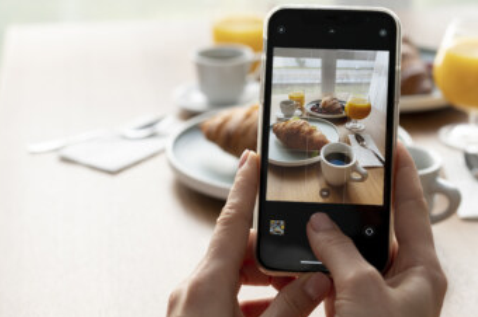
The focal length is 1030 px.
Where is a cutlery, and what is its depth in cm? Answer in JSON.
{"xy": [127, 133], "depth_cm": 124.4}
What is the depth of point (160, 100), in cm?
136.6
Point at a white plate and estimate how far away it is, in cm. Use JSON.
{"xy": [210, 160], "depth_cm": 114.9}
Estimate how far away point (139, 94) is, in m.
1.38
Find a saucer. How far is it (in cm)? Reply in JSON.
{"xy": [201, 101], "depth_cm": 134.3}
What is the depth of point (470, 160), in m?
1.17
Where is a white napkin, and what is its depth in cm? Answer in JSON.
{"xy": [113, 152], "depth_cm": 120.1}
